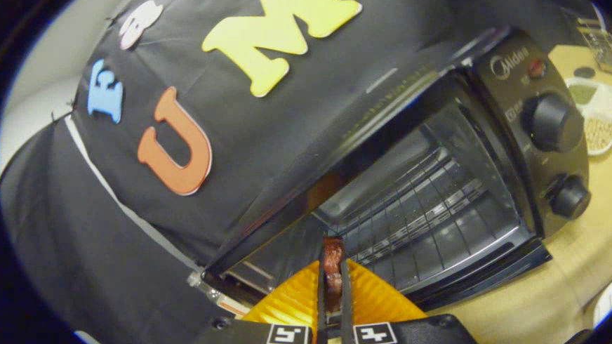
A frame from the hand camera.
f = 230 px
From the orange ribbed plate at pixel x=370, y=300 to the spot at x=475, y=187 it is 199 mm.
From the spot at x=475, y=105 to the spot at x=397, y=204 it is 231 mm.
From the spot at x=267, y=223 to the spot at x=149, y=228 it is 891 mm.
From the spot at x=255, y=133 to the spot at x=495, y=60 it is 499 mm.
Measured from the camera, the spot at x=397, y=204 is 293 mm away.
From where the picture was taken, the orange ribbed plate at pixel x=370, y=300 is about 89 mm away.
